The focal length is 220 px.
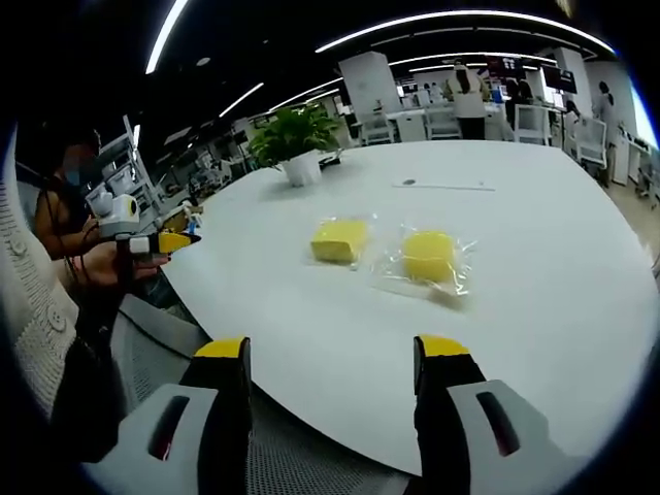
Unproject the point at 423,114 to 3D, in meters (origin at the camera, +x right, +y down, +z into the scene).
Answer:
(1.306, -1.838, 2.500)

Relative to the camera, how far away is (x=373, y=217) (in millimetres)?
489

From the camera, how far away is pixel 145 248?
0.750ft

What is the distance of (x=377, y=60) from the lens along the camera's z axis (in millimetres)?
3965

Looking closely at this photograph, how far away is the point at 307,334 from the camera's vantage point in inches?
11.17

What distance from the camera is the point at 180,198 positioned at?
2283 mm

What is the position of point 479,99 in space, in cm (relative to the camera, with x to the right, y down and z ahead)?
(175.1, -171.9, 170.0)

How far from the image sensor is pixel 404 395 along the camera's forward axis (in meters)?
0.175

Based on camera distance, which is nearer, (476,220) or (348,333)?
(348,333)

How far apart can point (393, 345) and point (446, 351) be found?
0.169 m

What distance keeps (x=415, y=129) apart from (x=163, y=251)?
128.94 inches

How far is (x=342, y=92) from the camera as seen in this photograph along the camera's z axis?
15.716 feet

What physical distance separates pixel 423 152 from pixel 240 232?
2.616 ft

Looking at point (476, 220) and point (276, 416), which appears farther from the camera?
point (476, 220)

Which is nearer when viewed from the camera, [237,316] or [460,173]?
[237,316]

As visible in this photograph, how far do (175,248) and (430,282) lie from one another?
14.32 inches

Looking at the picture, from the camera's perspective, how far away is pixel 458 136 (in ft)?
7.732
